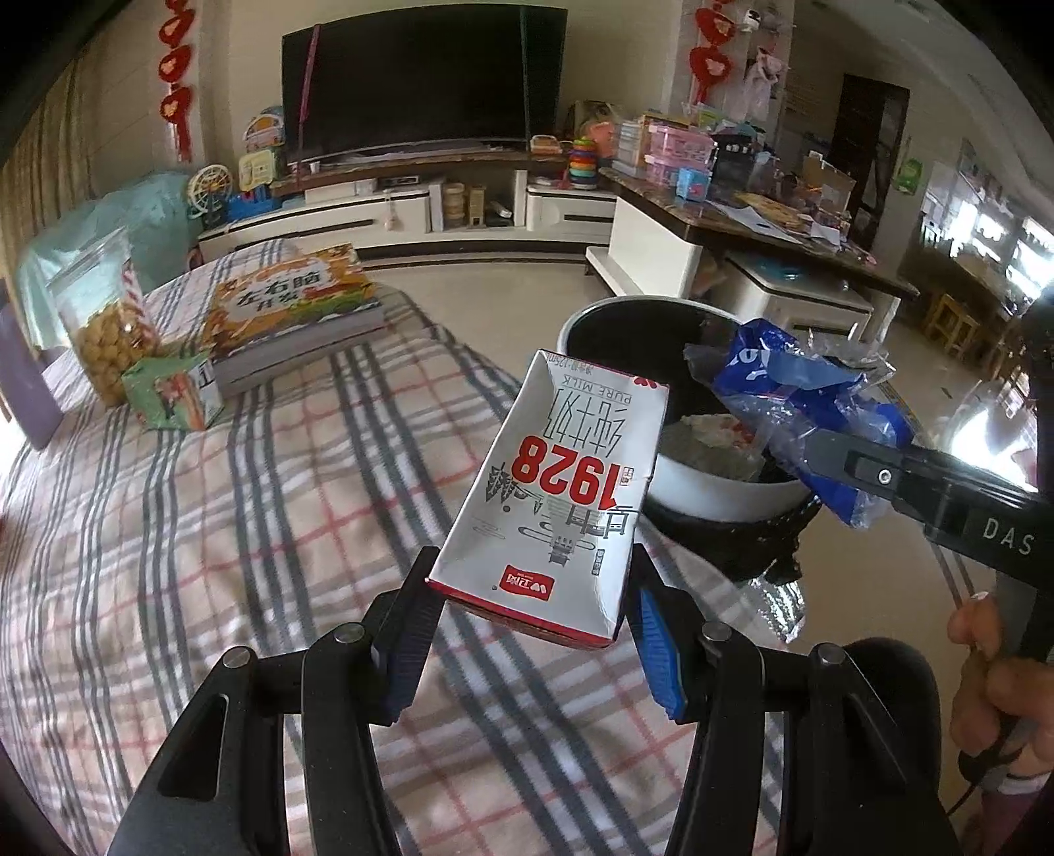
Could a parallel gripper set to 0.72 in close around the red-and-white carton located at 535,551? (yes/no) no
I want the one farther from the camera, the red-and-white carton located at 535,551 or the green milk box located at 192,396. I'd go with the green milk box.
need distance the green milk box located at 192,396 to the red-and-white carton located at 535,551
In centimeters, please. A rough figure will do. Estimated: 25 cm.
